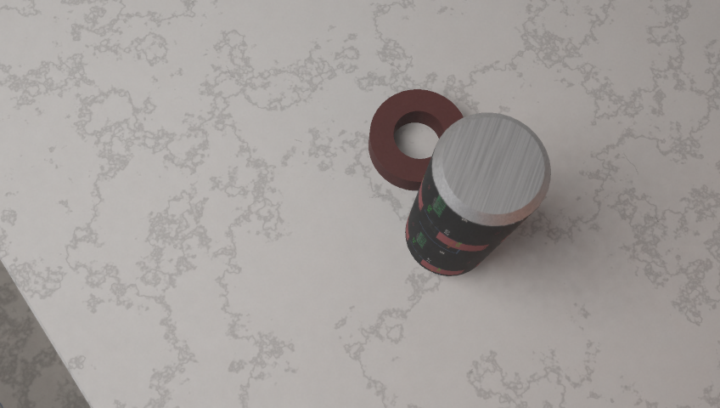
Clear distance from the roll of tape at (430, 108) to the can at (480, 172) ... 0.5 cm
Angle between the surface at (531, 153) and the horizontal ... 0 degrees
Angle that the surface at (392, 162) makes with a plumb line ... 90 degrees
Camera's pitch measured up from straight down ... 16 degrees
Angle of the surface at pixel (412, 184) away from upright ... 1 degree
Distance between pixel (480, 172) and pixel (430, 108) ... 14.1 cm
